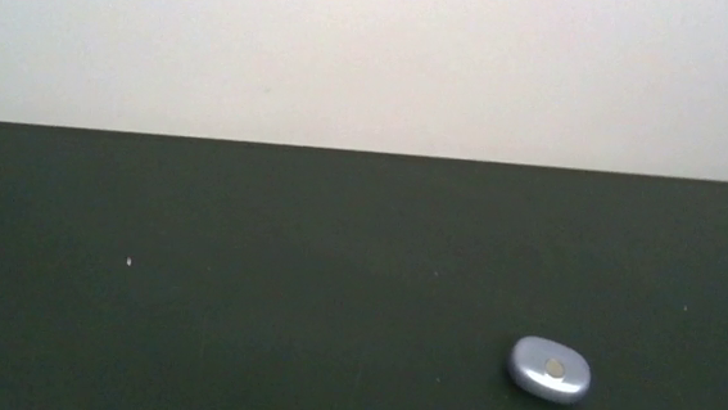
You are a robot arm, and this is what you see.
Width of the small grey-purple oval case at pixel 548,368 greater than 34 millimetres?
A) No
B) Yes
B) Yes

